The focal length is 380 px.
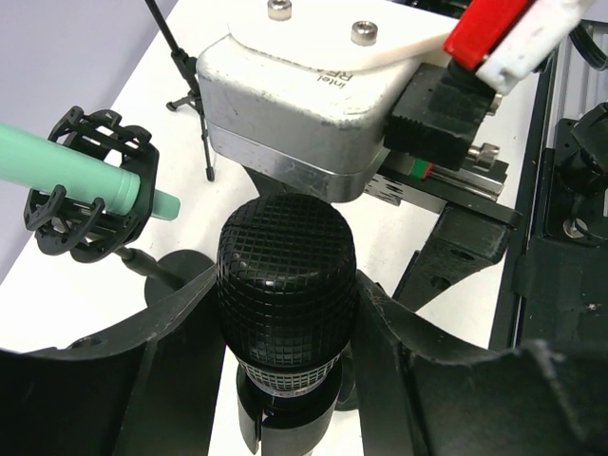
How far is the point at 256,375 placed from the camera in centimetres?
12.2

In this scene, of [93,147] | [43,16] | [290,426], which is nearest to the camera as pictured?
[290,426]

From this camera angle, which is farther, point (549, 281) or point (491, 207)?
point (549, 281)

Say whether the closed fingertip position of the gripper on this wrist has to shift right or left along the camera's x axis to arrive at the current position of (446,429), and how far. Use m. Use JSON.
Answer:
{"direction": "right", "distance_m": 0.025}

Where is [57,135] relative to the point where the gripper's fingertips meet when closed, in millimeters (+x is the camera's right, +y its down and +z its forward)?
(-163, -84, 105)

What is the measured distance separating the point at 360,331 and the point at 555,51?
734 millimetres

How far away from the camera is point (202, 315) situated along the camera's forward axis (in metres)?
0.102

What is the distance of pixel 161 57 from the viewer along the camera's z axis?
71.0 cm

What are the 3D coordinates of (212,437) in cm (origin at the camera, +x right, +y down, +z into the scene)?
(-11.3, 25.9, 46.7)

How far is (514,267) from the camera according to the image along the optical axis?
19.98 inches

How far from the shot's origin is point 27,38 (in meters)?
0.523

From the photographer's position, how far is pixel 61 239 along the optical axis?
0.765ft

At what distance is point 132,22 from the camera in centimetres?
68.7

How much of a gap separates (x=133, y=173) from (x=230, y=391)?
33.0cm

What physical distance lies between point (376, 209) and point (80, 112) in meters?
0.406

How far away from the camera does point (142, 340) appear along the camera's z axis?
2.96 inches

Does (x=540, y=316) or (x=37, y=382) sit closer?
(x=37, y=382)

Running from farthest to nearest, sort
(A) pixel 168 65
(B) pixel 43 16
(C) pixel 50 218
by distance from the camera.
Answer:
(A) pixel 168 65
(B) pixel 43 16
(C) pixel 50 218

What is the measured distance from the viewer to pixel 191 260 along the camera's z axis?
0.542 m

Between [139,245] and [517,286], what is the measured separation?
547 millimetres

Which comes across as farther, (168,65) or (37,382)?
(168,65)

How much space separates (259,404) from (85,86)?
2.232 feet

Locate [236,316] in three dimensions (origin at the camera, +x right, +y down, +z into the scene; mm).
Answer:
(-19, 24, 107)

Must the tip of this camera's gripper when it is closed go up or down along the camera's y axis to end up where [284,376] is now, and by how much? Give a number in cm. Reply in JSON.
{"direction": "down", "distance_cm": 2.8}

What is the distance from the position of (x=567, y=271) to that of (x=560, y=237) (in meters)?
0.046

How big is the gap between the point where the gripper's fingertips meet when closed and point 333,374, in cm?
4.4

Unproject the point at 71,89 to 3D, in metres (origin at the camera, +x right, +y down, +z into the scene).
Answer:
(-0.380, -0.235, 0.609)
